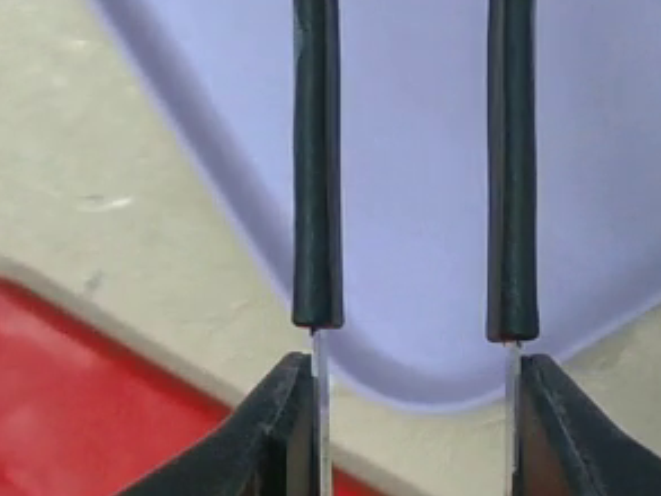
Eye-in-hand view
[request] Depth of the point at (204, 406) from the viewer, in inches? Reply in plain English.
[reply] About 10.0 inches from the camera.
[request] Find the depth of the point at (364, 149). Report lengths in inches. Reply in plain English.
[reply] That's 9.7 inches.
[request] How far is the point at (472, 346) from where the picture was taken, in inches? Reply in plain English.
[reply] Depth: 9.8 inches.
[request] depth of the point at (655, 364)
Report lengths in inches. Reply in plain English.
[reply] Roughly 9.7 inches.
[request] Work out how far the point at (418, 370) is from the camera's viewpoint. Report lengths in inches. Reply in plain English.
[reply] Approximately 9.8 inches.
[request] What's the range from the camera to the point at (393, 316), in inches? Reply in plain English.
[reply] 9.8 inches, roughly.
[request] Along the viewing direction, how far away is the point at (34, 343), in inches? Reply in plain English.
[reply] It's roughly 10.2 inches from the lens.
[request] Distance between the point at (204, 406) and the point at (364, 149) please
Report lengths in inches. Reply in plain English.
[reply] Around 3.0 inches, point to point.
